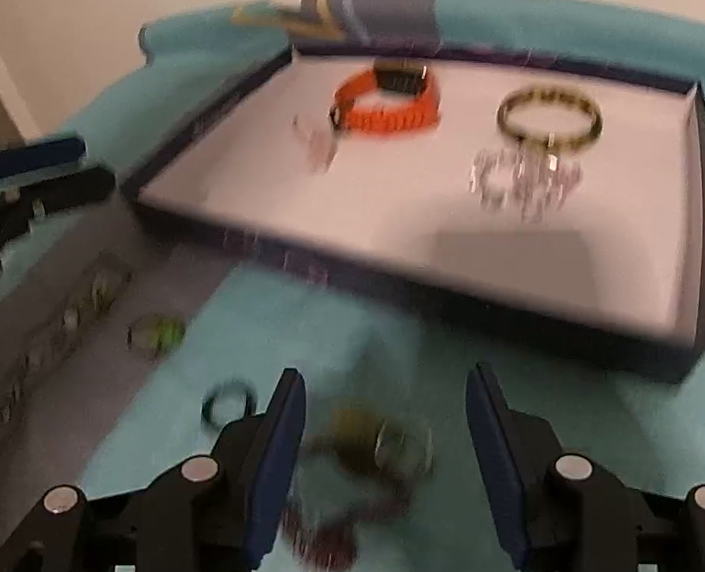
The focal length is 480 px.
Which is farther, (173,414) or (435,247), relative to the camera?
(435,247)

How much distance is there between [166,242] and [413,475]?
0.192m

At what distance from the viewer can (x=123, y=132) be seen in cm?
38.6

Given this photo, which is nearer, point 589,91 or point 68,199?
point 68,199

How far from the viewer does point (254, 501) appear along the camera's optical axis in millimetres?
76

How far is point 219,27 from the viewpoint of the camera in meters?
0.461

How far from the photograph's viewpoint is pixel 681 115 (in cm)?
21.7

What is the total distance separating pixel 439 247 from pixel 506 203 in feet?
0.137

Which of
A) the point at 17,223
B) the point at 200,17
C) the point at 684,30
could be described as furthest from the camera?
the point at 200,17

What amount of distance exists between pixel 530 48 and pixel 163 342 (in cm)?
31.7

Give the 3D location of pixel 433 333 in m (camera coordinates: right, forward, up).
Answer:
(0.031, 0.180, -0.018)

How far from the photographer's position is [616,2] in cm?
25.7

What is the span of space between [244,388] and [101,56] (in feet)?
2.551

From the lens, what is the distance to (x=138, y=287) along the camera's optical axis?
0.241 metres

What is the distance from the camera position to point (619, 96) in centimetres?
23.4

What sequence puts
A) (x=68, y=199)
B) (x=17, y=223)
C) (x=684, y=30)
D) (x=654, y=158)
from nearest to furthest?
(x=17, y=223) → (x=68, y=199) → (x=654, y=158) → (x=684, y=30)

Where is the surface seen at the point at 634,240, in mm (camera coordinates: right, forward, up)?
(123, 182, 19)

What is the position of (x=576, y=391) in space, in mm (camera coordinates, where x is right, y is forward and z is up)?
(77, 149, -38)

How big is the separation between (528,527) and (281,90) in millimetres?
339

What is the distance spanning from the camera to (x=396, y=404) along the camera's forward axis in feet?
0.544

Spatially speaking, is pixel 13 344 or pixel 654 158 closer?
pixel 654 158

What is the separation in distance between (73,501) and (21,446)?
0.581 feet

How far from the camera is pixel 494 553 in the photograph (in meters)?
0.123
